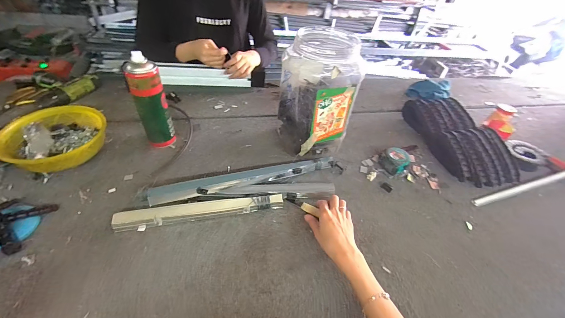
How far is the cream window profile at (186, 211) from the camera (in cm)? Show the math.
Edge pixels: (111, 223), (283, 198)
Real span ~ 34.5 cm
Apparent span = sqrt((283 - 111)**2 + (223 - 198)**2) = 174 px
Focal length ~ 250 px
Distance from the camera = focal length * real span / apparent span = 250 * 34.5 / 174 = 49.6 cm
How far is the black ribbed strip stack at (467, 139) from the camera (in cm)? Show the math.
Edge pixels: (417, 99), (502, 185)
Real span ~ 34.1 cm
Apparent span = sqrt((502 - 417)**2 + (185 - 99)**2) = 121 px
Distance from the camera = focal length * real span / apparent span = 250 * 34.1 / 121 = 70.5 cm
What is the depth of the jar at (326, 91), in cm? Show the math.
Edge pixels: (326, 27), (314, 157)
Real span ~ 31.6 cm
Apparent span = sqrt((326 - 314)**2 + (157 - 27)**2) = 131 px
Distance from the camera = focal length * real span / apparent span = 250 * 31.6 / 131 = 60.3 cm
